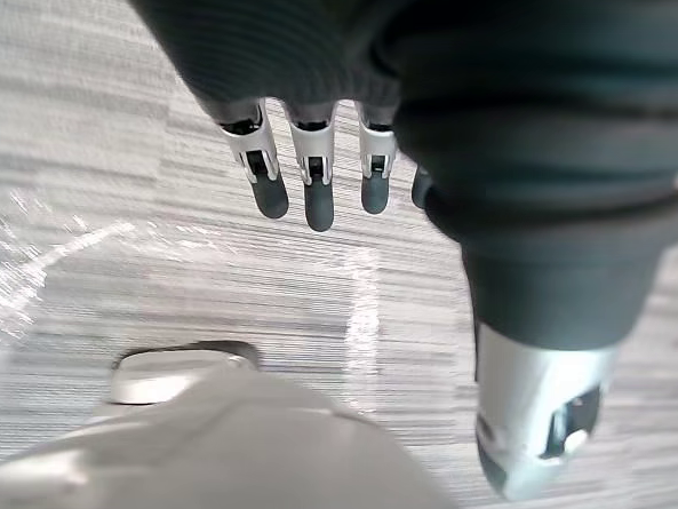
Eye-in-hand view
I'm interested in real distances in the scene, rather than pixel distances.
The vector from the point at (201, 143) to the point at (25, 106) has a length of 23 cm.
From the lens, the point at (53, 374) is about 46 cm away.
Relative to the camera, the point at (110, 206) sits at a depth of 51 cm.
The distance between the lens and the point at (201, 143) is 56 cm.
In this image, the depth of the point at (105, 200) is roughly 51 cm.
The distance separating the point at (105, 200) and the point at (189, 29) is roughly 53 cm.
